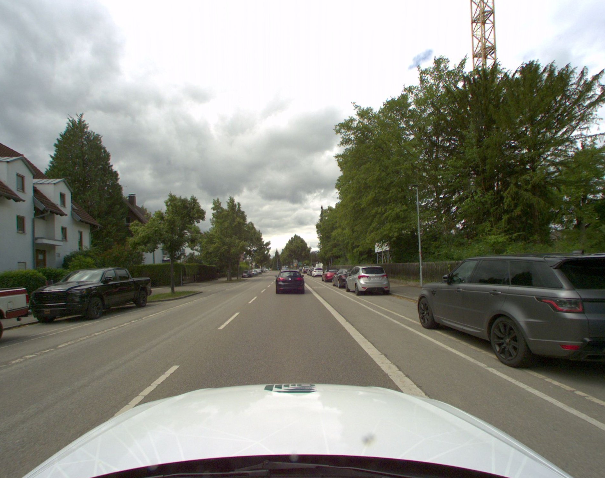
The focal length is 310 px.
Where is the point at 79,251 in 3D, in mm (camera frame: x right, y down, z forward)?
(-17809, 946, 23877)

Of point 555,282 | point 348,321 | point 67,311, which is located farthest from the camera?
point 67,311

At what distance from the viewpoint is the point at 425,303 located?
26.0 ft

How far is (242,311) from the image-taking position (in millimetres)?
10886

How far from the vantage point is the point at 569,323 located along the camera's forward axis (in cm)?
400

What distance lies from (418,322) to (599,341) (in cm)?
471

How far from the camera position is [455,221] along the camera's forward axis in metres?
17.9

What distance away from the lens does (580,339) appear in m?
3.98

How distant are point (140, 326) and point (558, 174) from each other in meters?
19.4

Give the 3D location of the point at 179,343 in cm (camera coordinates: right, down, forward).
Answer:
(-261, 218, 630)

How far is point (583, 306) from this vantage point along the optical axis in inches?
158

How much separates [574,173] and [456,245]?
5636 mm

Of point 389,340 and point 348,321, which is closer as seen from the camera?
point 389,340

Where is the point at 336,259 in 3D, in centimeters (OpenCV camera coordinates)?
(594, 370, 5528)

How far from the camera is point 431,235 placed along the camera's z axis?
62.2ft

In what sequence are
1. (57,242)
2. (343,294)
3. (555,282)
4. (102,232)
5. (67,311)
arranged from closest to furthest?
(555,282) < (67,311) < (343,294) < (57,242) < (102,232)

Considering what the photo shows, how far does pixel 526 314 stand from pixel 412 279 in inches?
665

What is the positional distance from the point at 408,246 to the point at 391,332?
16.9 m

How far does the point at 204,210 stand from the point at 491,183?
17.9 m

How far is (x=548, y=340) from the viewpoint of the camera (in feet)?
13.8

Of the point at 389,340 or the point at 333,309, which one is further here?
the point at 333,309

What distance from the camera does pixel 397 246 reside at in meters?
25.2

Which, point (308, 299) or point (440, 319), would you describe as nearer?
point (440, 319)
